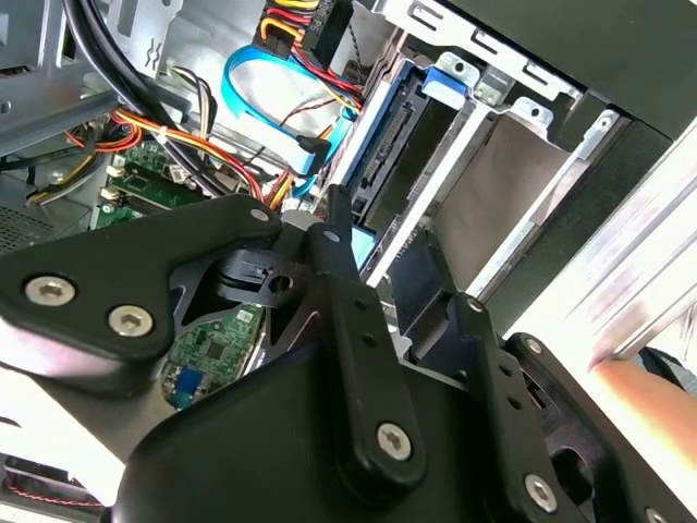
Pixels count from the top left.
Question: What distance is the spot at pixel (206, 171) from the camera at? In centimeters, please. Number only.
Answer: 26.9

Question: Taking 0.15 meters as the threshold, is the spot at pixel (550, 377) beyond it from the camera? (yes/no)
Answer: no

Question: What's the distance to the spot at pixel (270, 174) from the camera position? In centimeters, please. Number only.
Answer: 34.5

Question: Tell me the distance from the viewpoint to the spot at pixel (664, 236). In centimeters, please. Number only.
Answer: 36.8

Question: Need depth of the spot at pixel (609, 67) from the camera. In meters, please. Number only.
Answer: 0.146

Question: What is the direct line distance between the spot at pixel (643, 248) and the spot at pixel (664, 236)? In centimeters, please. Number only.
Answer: 1.9

